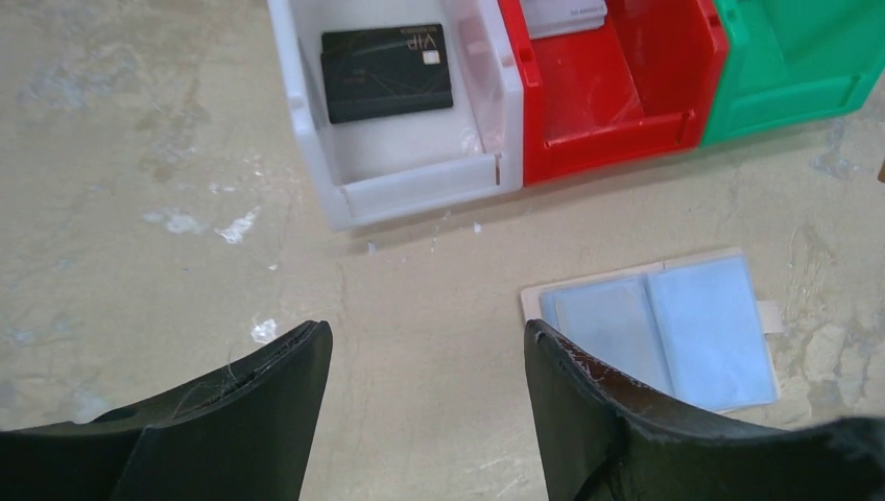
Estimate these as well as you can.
Horizontally, the black card falls on this side of the gripper in the photo: left
To get to the spot where the black card at column 386, row 71 is, the white bin at column 417, row 183 should go, by the camera's axes, 1.0 in left, 3.3 in up and 1.9 in forward.
